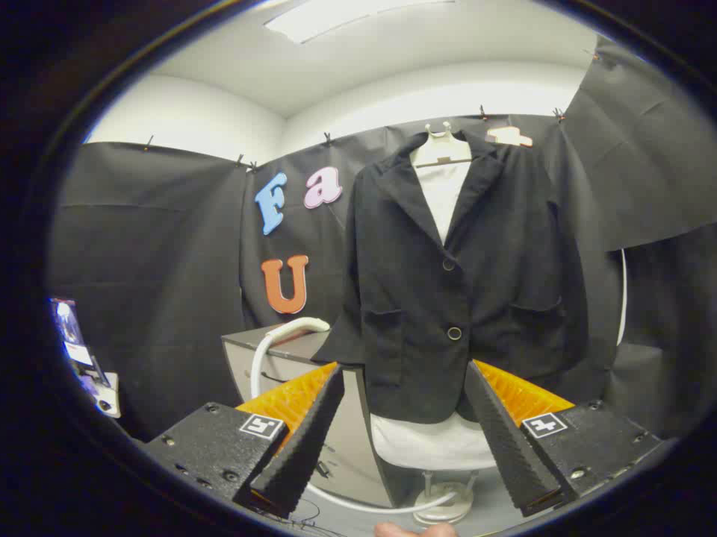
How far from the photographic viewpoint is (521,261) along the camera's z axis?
313mm

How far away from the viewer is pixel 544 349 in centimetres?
26.7

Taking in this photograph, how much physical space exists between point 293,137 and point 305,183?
827 mm

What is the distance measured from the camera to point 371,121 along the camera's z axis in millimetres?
1143

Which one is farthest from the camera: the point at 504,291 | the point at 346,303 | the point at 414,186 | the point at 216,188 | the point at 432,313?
the point at 216,188

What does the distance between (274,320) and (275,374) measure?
613 millimetres

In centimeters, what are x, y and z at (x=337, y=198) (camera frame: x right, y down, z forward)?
(-10.4, -35.6, 102.7)

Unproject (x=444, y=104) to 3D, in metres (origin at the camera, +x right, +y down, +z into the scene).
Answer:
(0.377, -0.994, 0.900)

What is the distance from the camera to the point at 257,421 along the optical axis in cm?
7.0

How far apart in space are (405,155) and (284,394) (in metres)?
0.511

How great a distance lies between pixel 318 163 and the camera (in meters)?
1.100

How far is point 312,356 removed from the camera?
17.62 inches

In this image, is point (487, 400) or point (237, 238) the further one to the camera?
point (237, 238)

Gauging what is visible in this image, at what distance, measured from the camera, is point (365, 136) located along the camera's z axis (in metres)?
1.016

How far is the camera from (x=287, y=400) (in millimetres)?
98

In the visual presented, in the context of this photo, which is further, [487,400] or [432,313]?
[432,313]

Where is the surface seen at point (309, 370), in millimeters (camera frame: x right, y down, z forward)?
(-119, 254, 483)

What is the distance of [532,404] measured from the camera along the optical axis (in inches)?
2.79

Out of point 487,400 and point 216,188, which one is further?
point 216,188

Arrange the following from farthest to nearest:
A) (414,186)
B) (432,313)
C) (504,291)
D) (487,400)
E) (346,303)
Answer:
(346,303)
(414,186)
(432,313)
(504,291)
(487,400)

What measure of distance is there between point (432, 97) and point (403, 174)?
1045 millimetres

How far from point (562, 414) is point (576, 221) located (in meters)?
0.962

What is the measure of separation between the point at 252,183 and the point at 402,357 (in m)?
1.339
